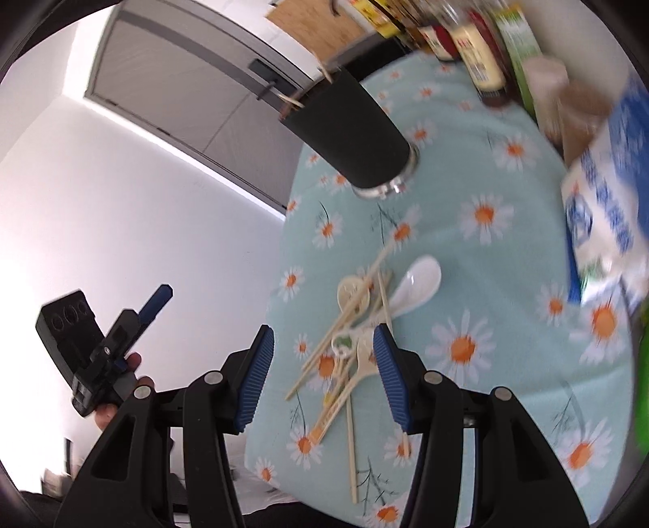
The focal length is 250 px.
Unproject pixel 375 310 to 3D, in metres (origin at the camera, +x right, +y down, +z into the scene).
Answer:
(0.057, 0.044, 0.259)

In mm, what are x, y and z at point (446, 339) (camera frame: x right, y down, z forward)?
(110, 61, 194)

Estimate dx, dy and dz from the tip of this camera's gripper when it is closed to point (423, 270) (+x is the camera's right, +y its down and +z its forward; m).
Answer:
(0.092, -0.036, 0.087)

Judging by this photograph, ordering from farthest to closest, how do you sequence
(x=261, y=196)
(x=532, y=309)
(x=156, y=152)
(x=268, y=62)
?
(x=261, y=196), (x=156, y=152), (x=268, y=62), (x=532, y=309)

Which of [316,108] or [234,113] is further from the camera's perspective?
[234,113]

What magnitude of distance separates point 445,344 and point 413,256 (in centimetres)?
10.1

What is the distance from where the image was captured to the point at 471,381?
162 mm

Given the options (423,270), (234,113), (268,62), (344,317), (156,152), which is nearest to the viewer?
(423,270)

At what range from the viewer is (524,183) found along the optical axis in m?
0.179

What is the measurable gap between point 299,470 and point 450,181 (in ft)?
1.287

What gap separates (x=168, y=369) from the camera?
3.644ft

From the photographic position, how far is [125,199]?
106.9cm

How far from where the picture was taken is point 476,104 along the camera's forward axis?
25.1 cm

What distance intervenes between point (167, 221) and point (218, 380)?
1.529 metres

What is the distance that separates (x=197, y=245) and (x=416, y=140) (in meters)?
1.414

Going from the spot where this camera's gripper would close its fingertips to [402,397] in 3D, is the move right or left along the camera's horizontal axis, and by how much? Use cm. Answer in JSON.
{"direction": "right", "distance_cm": 2.5}

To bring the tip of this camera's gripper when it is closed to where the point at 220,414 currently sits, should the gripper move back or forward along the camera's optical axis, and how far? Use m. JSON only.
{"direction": "back", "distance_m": 0.066}

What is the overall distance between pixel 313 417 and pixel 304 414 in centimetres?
1.5

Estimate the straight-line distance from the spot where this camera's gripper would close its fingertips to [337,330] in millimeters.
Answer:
146

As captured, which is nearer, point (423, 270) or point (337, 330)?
point (423, 270)

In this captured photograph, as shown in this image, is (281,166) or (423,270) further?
(281,166)

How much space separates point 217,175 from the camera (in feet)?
5.073

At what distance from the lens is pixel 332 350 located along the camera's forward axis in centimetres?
28.3

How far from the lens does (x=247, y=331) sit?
153.8 cm

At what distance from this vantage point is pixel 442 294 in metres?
0.214

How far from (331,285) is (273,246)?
1579 mm

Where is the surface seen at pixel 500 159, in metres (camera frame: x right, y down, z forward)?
(0.202, -0.125, 0.207)
